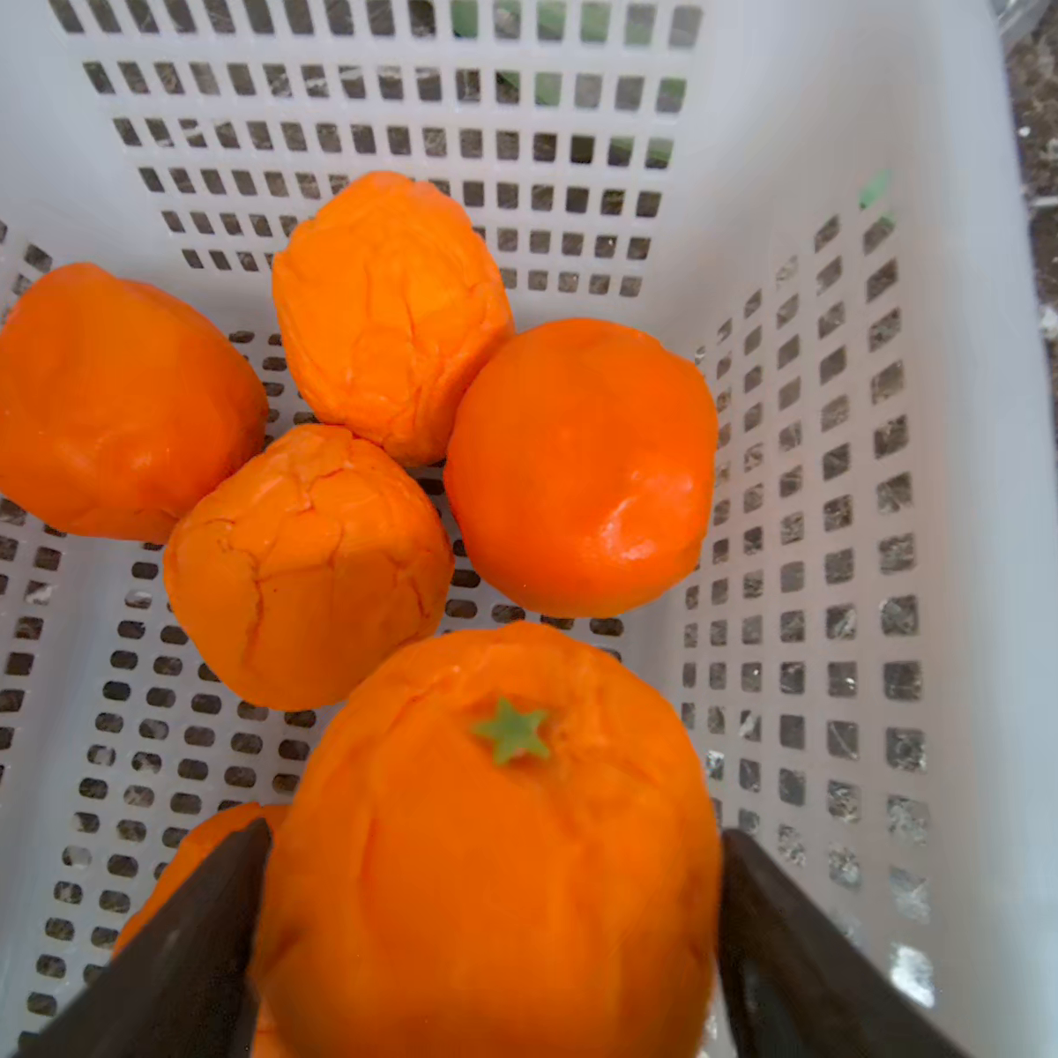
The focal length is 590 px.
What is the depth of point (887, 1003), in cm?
6.2
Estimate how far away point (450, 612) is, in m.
0.191
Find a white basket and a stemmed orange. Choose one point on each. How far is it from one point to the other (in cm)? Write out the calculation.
White basket: at (835, 137), depth ≈ 13.7 cm
Stemmed orange: at (495, 805), depth ≈ 7.3 cm
Gap in the image plane ≈ 14.1 cm
Depth gap = 13.7 − 7.3 = 6.4 cm
Straight-line distance = √(gap in the image plane² + depth gap²) = √(14.1² + 6.4²) = 15.5 cm
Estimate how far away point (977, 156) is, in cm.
10.5
